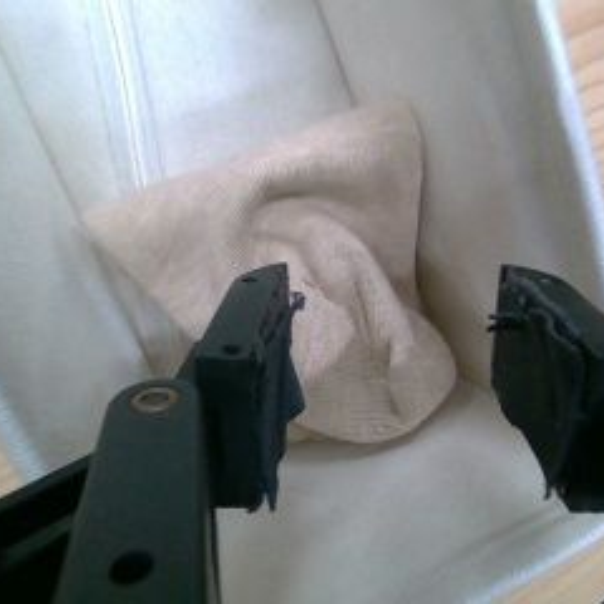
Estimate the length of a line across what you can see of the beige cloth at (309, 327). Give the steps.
Actual span ~ 8.1 cm
Edges: (244, 154), (351, 439)
Span in pixels = sqrt((351 - 244)**2 + (439 - 154)**2) = 304 px
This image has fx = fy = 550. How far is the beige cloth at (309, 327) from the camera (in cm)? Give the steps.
Depth = focal length * actual span / span in pixels = 550 * 8.1 / 304 = 14.7 cm
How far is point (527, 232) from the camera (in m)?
0.121
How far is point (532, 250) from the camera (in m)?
0.118
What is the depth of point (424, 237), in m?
0.166
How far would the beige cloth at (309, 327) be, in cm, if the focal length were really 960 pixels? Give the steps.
Depth = focal length * actual span / span in pixels = 960 * 8.1 / 304 = 25.6 cm
